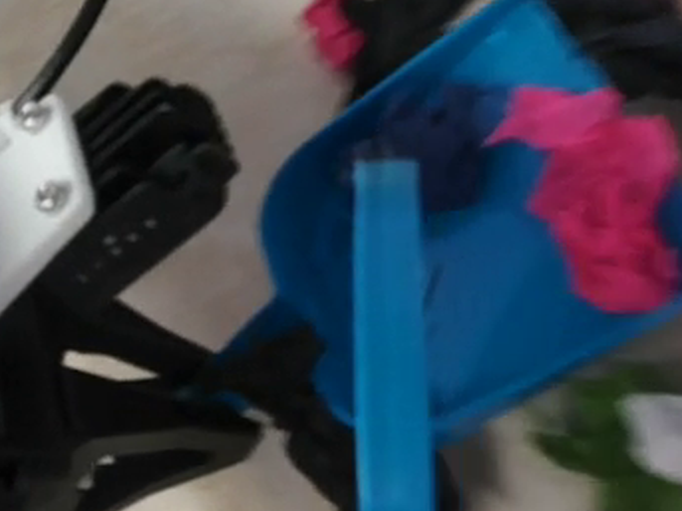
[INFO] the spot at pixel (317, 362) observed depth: 274 mm.
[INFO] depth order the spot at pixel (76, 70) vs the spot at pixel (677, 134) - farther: The spot at pixel (76, 70).
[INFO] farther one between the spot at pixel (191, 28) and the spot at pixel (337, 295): The spot at pixel (191, 28).
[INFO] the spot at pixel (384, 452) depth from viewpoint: 105 mm.
